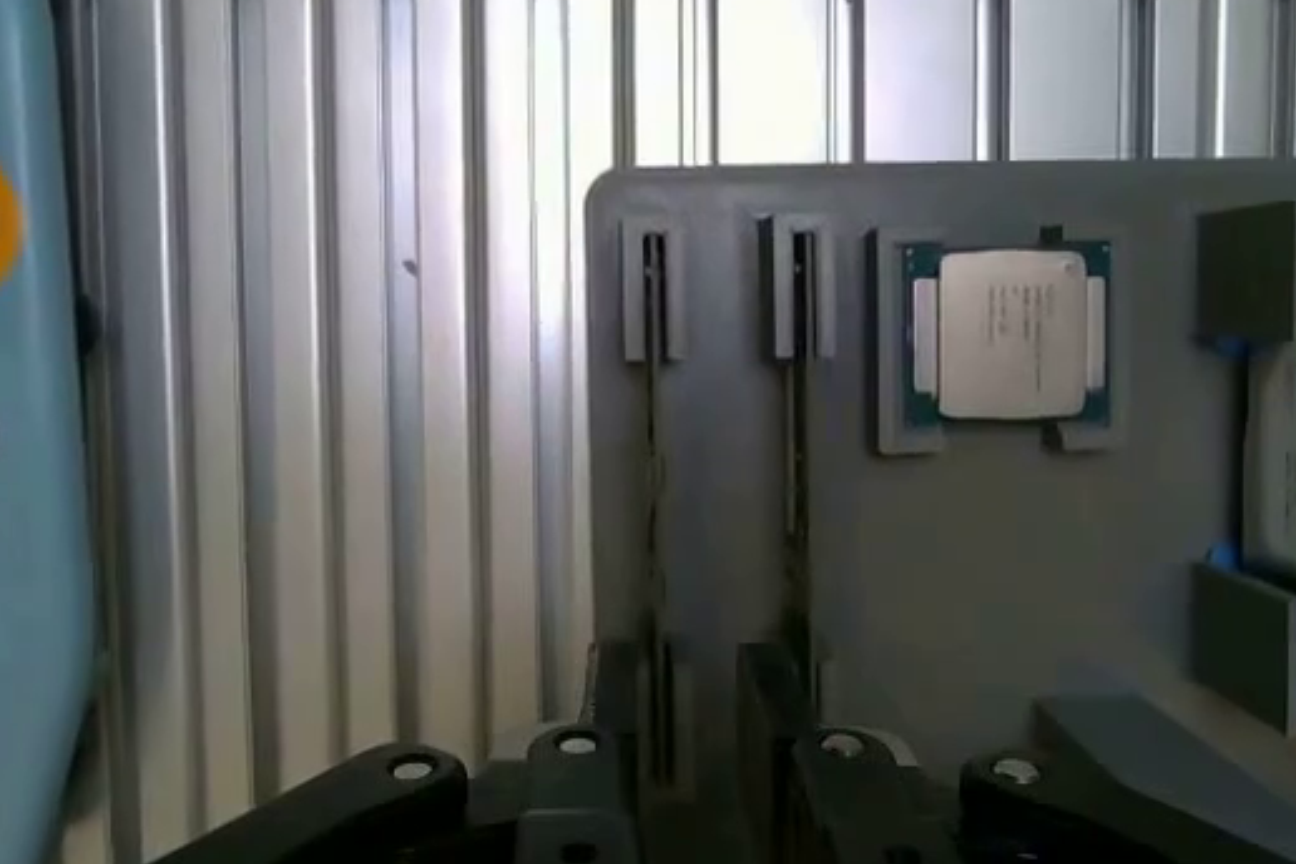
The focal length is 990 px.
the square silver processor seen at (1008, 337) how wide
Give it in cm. Approximately 4.8 cm.
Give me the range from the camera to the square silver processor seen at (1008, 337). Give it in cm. Close to 24.8 cm.
